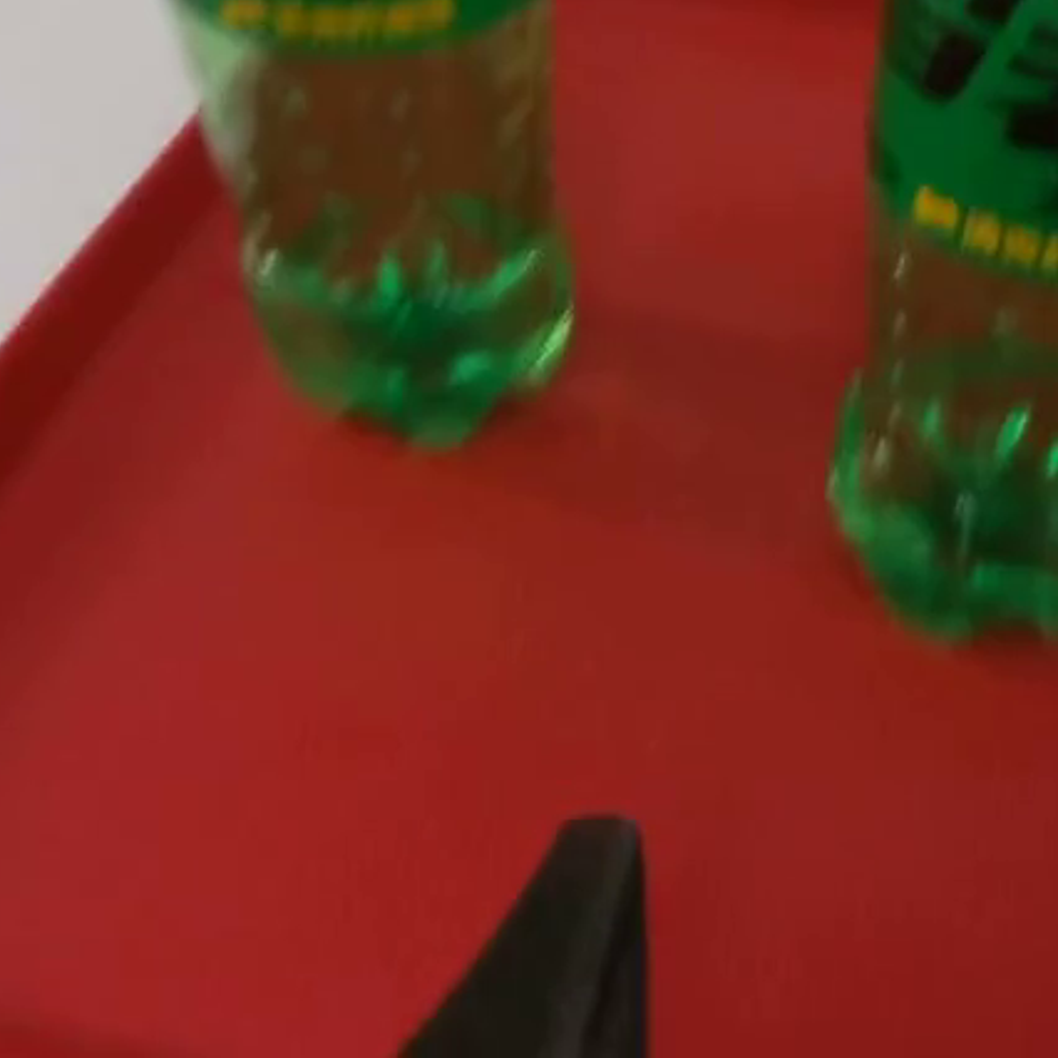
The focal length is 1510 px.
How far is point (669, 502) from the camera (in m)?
0.30
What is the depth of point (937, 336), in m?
0.23
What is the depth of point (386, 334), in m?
0.29
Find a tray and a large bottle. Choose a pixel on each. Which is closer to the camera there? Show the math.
Tray: at (276, 679), depth ~ 27.4 cm
Large bottle: at (363, 3), depth ~ 23.4 cm
Depths: 23.4 < 27.4
Answer: large bottle
